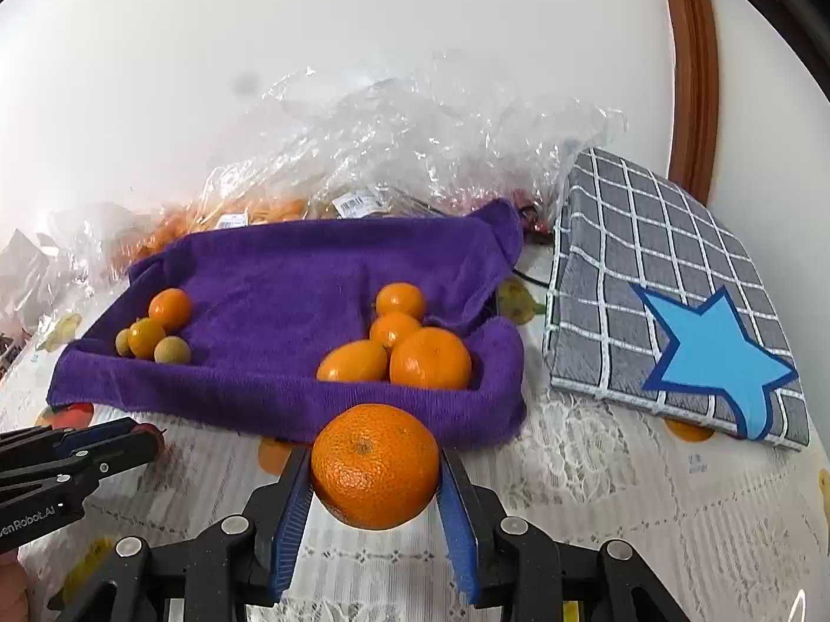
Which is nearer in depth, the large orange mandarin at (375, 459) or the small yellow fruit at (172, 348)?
the large orange mandarin
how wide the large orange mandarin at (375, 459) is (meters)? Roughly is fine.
0.04 meters
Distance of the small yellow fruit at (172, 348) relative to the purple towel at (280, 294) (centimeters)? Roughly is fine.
10 centimeters
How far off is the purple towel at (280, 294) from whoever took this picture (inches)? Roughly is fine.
12 inches
